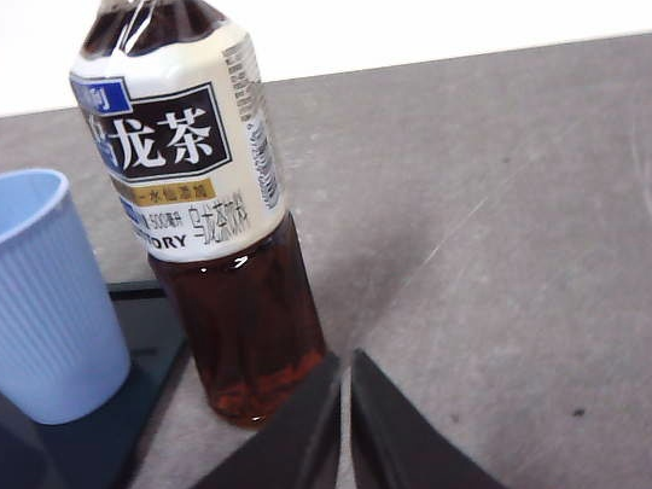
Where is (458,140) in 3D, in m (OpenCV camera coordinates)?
(0.117, -0.092, 0.477)

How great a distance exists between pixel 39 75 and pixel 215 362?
2.215 feet

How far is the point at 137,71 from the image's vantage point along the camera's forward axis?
0.549 feet

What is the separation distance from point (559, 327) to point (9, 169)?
23.15 inches

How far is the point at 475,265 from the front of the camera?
0.33 metres

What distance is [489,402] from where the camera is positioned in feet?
0.82

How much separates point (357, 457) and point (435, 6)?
2.048 feet

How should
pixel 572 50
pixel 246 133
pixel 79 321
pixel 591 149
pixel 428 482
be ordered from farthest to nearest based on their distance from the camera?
pixel 572 50 → pixel 591 149 → pixel 79 321 → pixel 246 133 → pixel 428 482

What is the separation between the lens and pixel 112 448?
0.866 ft

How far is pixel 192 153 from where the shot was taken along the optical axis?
0.18 m

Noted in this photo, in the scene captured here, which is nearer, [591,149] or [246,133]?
[246,133]

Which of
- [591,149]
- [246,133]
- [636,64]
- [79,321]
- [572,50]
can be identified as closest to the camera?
[246,133]

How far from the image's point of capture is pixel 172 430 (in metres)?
0.27

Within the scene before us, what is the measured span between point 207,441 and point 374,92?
17.94 inches

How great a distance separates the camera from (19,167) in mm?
614

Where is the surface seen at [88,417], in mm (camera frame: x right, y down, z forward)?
(-121, 88, 284)

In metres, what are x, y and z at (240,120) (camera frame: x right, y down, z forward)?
(-0.029, -0.042, 0.184)

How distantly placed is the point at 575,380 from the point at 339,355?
0.380 feet

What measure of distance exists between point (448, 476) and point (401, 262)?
10.89 inches

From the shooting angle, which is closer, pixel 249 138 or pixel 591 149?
pixel 249 138

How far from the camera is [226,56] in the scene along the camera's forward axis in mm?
175

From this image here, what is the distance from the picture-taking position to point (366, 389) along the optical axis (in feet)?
0.33
